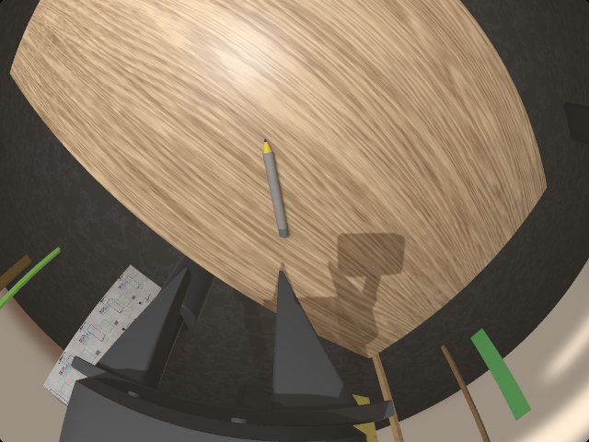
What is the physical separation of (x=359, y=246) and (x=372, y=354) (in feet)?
1.009

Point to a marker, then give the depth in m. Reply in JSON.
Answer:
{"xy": [274, 190], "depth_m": 0.261}

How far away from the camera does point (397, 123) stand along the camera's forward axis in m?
0.239

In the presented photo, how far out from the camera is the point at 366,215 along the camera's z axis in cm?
28.9

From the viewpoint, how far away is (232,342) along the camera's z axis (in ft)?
4.503

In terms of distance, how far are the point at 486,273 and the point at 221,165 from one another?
180.6 centimetres

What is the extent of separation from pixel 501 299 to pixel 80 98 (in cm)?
263.1

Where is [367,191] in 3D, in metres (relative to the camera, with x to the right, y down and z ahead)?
(0.092, -0.037, 0.276)

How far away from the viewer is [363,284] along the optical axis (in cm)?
34.0

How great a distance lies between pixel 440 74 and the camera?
0.682ft

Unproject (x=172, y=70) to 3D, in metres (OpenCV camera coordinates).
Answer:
(-0.147, -0.181, 0.205)

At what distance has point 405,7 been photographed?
171 mm

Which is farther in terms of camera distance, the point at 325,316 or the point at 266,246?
the point at 325,316

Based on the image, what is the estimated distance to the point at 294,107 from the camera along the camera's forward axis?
0.233 metres

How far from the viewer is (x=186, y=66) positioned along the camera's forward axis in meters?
0.205

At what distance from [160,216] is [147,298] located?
1075mm

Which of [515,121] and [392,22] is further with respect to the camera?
[515,121]

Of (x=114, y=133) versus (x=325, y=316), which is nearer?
(x=114, y=133)
